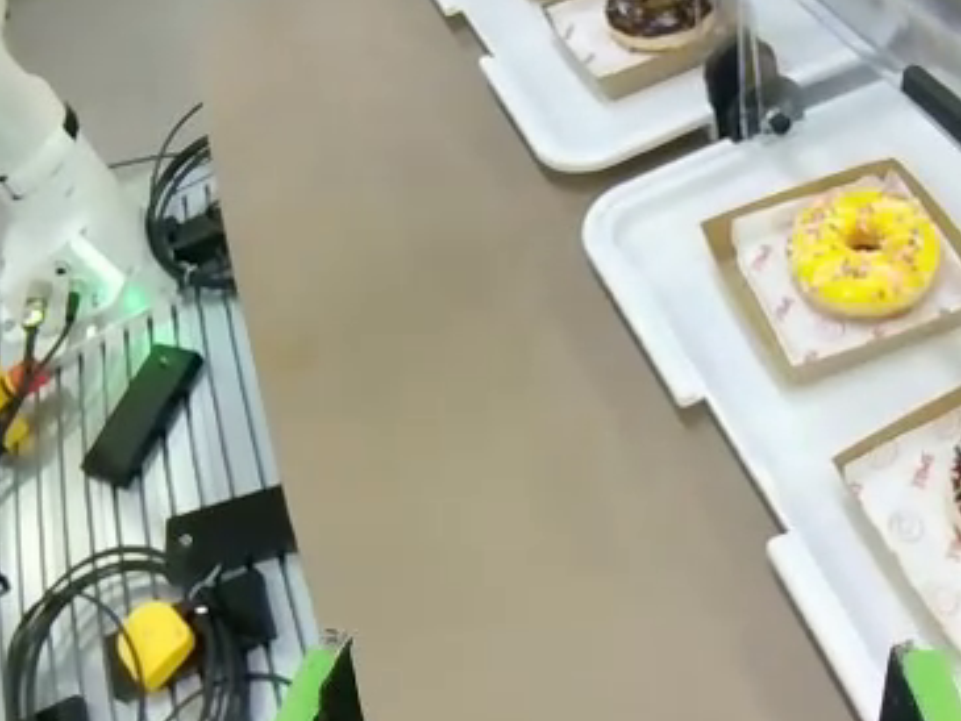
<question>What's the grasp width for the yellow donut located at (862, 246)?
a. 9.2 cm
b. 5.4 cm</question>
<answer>a.</answer>
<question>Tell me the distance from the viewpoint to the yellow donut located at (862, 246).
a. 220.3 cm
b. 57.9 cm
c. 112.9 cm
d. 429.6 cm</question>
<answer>b.</answer>
